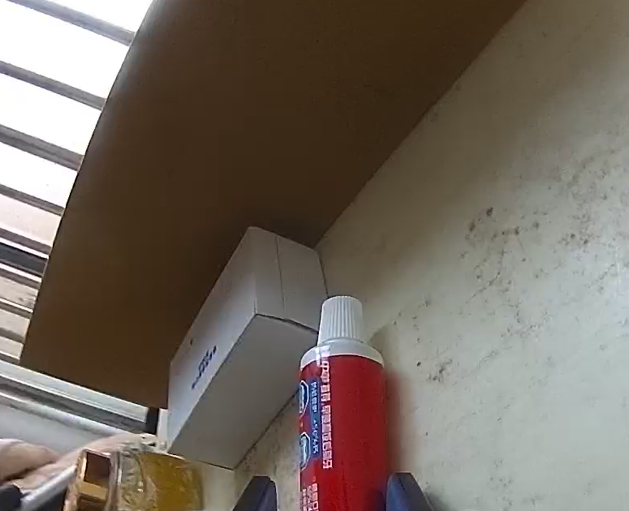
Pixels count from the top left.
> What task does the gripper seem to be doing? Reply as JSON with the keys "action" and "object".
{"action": "grasping", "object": "red tube with white cap"}
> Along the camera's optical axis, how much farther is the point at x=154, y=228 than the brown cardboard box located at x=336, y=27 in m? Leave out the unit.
0.066
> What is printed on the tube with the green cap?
The tube's cap is white, not green; the tube has white lettering and a blue patch.
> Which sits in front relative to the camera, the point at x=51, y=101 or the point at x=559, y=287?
point at x=559, y=287
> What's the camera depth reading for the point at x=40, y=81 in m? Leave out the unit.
0.796
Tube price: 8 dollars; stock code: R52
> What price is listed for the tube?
8 dollars
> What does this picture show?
A red tube with a white cap stands near dark gripper tips, beside a white box, a large brown panel and a pale, speckled surface.
